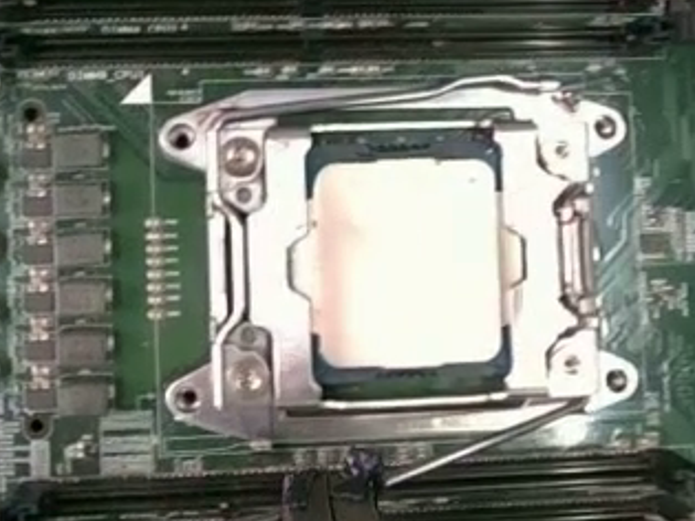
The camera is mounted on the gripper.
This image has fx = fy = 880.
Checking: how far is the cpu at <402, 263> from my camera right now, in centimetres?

18.9

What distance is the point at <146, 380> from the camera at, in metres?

0.190

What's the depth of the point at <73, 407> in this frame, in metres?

0.182

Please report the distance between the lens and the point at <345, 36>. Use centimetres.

19.0

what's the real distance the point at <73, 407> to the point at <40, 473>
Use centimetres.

1.9

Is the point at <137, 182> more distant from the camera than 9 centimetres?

yes

